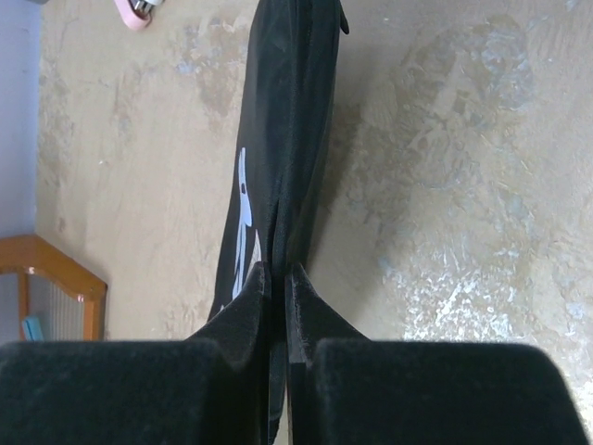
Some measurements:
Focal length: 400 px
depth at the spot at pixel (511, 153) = 25.1cm
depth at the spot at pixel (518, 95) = 24.4cm
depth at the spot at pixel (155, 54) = 38.9cm
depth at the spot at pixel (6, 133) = 50.8cm
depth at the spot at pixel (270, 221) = 12.7cm
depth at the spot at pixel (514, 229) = 25.8cm
